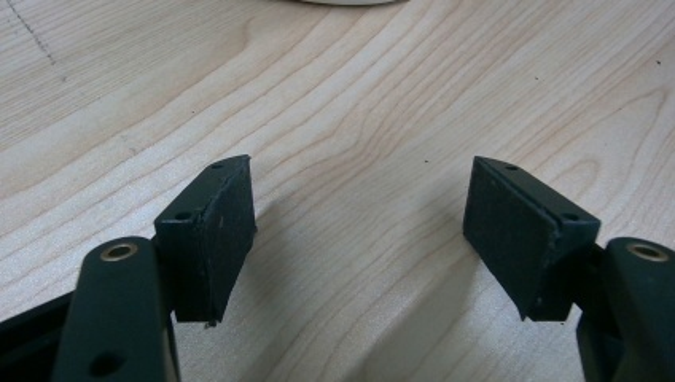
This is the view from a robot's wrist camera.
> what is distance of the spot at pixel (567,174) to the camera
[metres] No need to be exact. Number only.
0.12
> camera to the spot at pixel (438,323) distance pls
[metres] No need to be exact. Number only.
0.09
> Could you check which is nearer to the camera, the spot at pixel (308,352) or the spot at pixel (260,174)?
spot at pixel (308,352)
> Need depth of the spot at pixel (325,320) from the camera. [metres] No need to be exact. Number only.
0.09
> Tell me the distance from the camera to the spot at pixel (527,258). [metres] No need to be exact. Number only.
0.07
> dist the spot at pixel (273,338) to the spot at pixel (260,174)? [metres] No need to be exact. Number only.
0.05
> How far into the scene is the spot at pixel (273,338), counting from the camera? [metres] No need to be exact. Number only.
0.09
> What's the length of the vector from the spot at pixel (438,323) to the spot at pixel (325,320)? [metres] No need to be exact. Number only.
0.03
